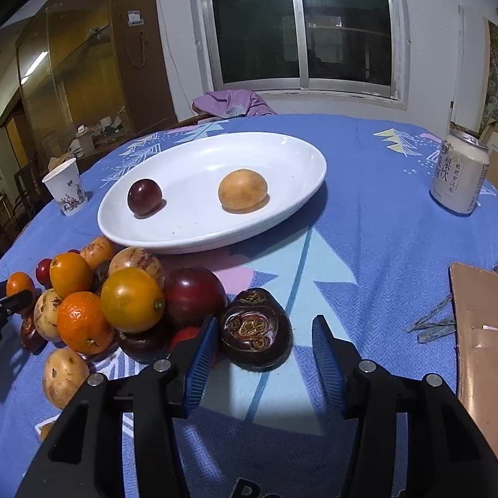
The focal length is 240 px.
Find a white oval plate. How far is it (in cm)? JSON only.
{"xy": [189, 172], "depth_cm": 30.2}
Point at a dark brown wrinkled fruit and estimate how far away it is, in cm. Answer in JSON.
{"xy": [144, 197], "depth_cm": 21.5}
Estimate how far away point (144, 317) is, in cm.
10.8
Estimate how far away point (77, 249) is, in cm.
22.6
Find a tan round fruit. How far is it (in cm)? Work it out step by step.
Pixel: (242, 189)
Endpoints: (218, 194), (267, 185)
Apparent span = sqrt((267 - 218)^2 + (194 - 185)^2) = 50 px
Physical span: about 4.5 cm
Distance from the camera = focal length * physical span / apparent span = 240 * 4.5 / 50 = 21.6 cm
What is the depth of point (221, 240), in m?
0.16
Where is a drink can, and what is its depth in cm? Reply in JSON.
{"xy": [457, 179], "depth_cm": 18.2}
